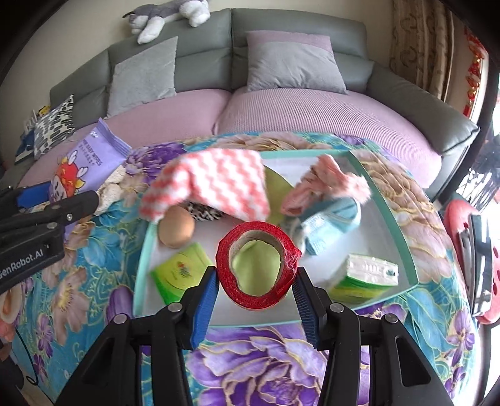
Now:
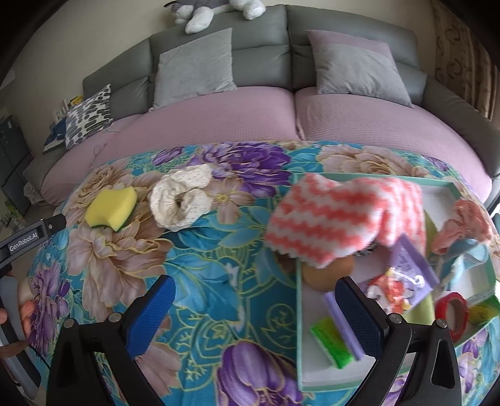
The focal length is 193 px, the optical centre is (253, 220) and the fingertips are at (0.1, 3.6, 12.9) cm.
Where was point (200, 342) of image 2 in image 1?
[100, 288]
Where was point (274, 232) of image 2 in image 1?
[141, 206]
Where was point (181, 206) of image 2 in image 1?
[101, 197]
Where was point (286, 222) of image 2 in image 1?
[146, 197]
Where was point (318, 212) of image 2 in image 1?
[157, 185]
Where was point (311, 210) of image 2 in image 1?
[154, 185]
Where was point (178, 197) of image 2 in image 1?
[101, 191]
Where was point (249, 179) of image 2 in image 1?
[150, 173]
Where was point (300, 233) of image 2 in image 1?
[149, 202]
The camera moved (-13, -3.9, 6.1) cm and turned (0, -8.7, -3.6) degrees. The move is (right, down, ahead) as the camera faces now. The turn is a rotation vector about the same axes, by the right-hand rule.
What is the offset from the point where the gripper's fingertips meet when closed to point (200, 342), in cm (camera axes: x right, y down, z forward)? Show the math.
Match in image 1: (100, 288)
Lens distortion: noticeable, but triangulation still works here
Without the rotation = (100, 288) rotated by (0, 8.7, 3.6) degrees = (139, 273)
Shift in y = 273 - 342 = -69 px
Pixels from centre = 273 - 220 = 53 px
Depth = (focal length · move down - pixels from centre · move ahead) / shift = (193 · (-3.9) - 53 · 6.1) / (-69) = (-752.7 - 323.3) / (-69) = -1076 / (-69) = 15.6 cm
Right of the camera ≈ -5.2 cm
Down from the camera ≈ 12.0 cm
Offset = (right, down, depth) - fingertips = (-5.2, 12.0, 15.6) - (0.1, 3.6, 12.9) = (-5.3, 8.4, 2.7) cm
Between the fingers? no
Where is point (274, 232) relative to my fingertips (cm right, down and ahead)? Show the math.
Match in image 1: (141, 206)
Lens distortion: too large to triangulate
Depth by eye ≈ 17.7 cm
Right of the camera = (x - centre x) · depth / focal length = (274 - 253) · 17.7 / 193 = 1.9 cm
Down from the camera = (y - centre y) · depth / focal length = (232 - 220) · 17.7 / 193 = 1.1 cm
Offset = (right, down, depth) - fingertips = (1.9, 1.1, 17.7) - (0.1, 3.6, 12.9) = (1.8, -2.5, 4.8) cm
Between the fingers? no
